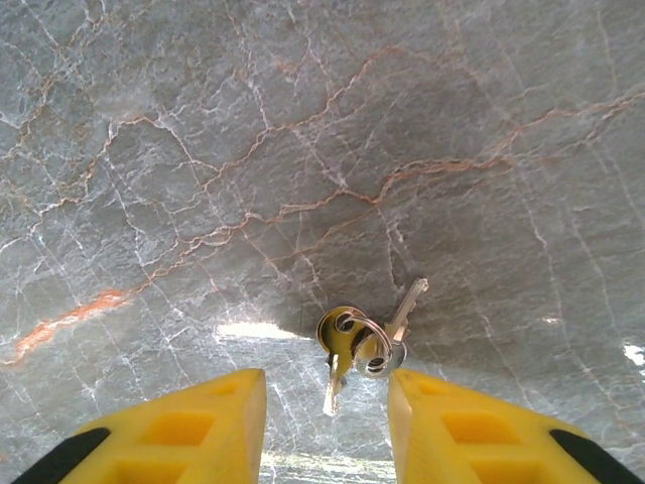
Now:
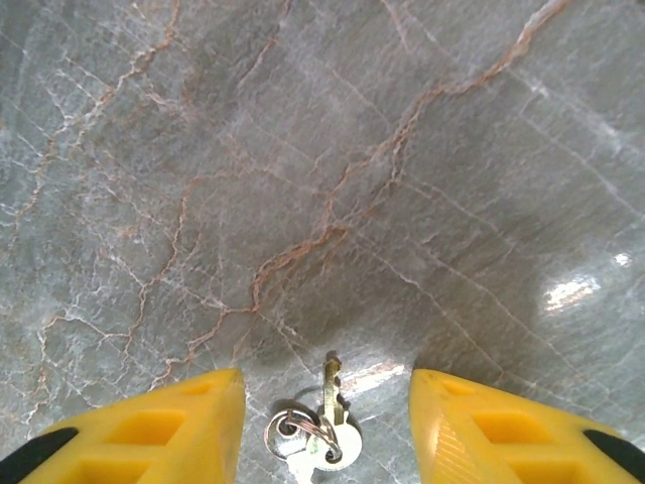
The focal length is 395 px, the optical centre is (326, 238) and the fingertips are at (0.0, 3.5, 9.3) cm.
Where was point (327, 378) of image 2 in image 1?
[408, 293]
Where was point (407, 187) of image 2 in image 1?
[593, 154]
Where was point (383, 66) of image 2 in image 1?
out of view
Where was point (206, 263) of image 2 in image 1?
[352, 135]
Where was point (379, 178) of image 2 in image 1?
[573, 134]
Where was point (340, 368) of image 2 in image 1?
[425, 290]
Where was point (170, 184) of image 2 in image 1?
[364, 39]
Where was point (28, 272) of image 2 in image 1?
[138, 56]
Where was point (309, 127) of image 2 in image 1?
[540, 55]
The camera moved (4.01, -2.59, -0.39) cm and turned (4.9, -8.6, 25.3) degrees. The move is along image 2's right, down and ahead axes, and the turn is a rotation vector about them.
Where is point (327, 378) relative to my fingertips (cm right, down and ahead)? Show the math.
Same point in image 1: (408, 293)
Lens distortion: small
Without the rotation = (408, 293) rotated by (-4.9, 8.6, -25.3) degrees = (496, 274)
Shift in x = 496 − 327 = 169 px
Pixels from centre = 496 − 326 = 170 px
Depth = (focal length × move right − pixels from centre × move ahead) ÷ shift = (395 × 4.01 − 170 × (-0.39)) ÷ 169 = (1583.95 − (-66.3)) ÷ 169 = 1650.25 ÷ 169 = 9.8 cm
Right of the camera = (x − centre x) × depth ÷ focal length = (327 − 326) × 9.8 ÷ 395 = 0.0 cm
Down from the camera = (y − centre y) × depth ÷ focal length = (378 − 238) × 9.8 ÷ 395 = 3.5 cm
From the fingertips = (right, down, depth) − fingertips = (0.0, 3.5, 9.8) − (0.0, 3.5, 9.3) = (0.0, 0.0, 0.5) cm
Would closing now pinch that exact spot? yes
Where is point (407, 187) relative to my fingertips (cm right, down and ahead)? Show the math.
Same point in image 1: (593, 154)
Lens distortion: small
Without the rotation = (593, 154) rotated by (-4.9, 8.6, -25.3) degrees = (616, 53)
Shift in x = 616 − 407 = 209 px
Pixels from centre = 616 − 326 = 290 px
Depth = (focal length × move right − pixels from centre × move ahead) ÷ shift = (395 × 4.01 − 290 × (-0.39)) ÷ 209 = (1583.95 − (-113.1)) ÷ 209 = 1697.05 ÷ 209 = 8.1 cm
Right of the camera = (x − centre x) × depth ÷ focal length = (407 − 326) × 8.1 ÷ 395 = 1.7 cm
Down from the camera = (y − centre y) × depth ÷ focal length = (187 − 238) × 8.1 ÷ 395 = -1.0 cm
From the fingertips = (right, down, depth) − fingertips = (1.7, -1.0, 8.1) − (0.0, 3.5, 9.3) = (1.7, -4.5, -1.2) cm
Would closing now pinch that exact spot? no
